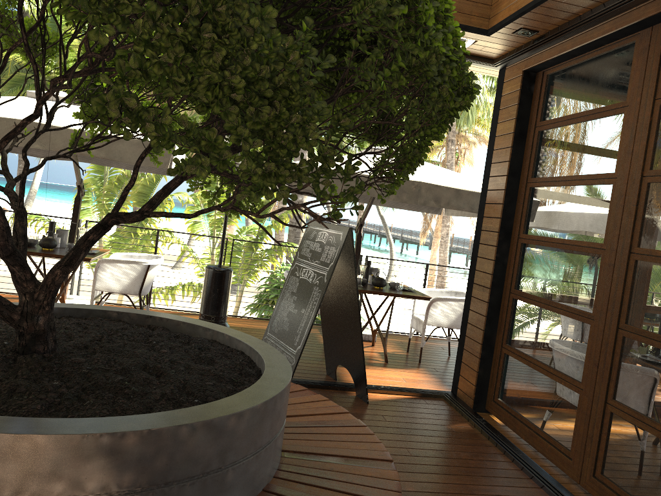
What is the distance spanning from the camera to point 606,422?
133 inches

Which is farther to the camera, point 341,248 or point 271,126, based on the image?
point 341,248

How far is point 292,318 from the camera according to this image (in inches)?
182

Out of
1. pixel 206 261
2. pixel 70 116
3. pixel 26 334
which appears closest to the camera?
pixel 26 334

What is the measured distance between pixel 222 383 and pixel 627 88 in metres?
3.08

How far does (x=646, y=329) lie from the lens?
3.18 metres

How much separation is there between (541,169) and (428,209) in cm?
330

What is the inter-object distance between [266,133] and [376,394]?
158 inches

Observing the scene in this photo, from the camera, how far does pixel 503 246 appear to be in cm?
472

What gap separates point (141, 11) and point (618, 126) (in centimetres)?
346

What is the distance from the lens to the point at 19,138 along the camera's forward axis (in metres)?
2.92

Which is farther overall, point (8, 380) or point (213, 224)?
point (213, 224)

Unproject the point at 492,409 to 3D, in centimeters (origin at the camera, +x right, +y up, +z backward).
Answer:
(132, -141, -467)

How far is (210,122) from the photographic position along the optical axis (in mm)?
2108

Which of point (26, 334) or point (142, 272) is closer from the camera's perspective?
point (26, 334)

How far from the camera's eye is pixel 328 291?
4951mm

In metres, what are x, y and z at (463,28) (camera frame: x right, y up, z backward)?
(0.99, 1.56, -4.27)

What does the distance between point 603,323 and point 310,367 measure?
2796mm

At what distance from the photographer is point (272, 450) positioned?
197cm

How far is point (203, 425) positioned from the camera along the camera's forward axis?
1.61m

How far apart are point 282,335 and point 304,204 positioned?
3.01 metres

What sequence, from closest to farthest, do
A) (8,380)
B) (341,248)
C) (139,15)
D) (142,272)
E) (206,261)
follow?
(139,15)
(8,380)
(341,248)
(142,272)
(206,261)

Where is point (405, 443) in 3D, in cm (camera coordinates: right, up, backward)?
(51, -140, -388)
